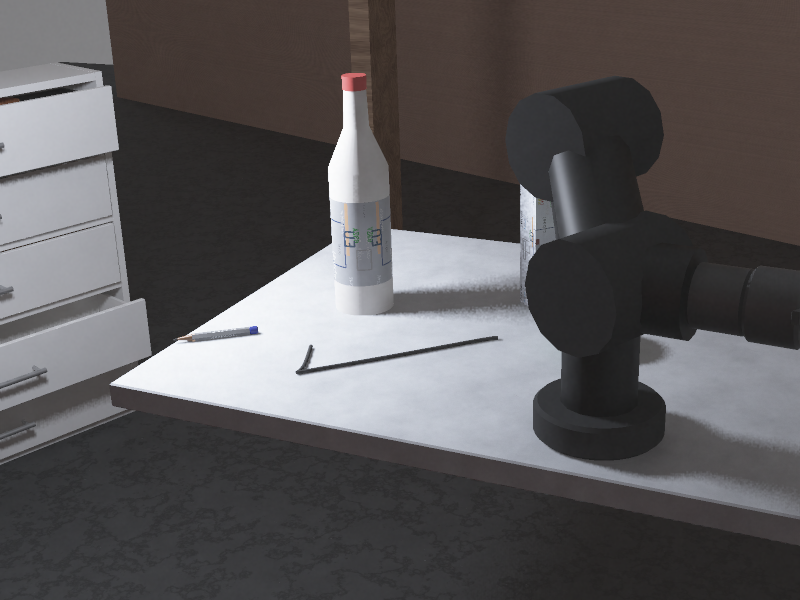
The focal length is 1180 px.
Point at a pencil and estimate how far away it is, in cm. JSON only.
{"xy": [219, 334], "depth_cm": 145.3}
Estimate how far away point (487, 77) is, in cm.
429.7
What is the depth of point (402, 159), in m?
4.731
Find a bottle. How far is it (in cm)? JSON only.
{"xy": [360, 210], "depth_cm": 146.1}
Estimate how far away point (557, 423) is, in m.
1.147
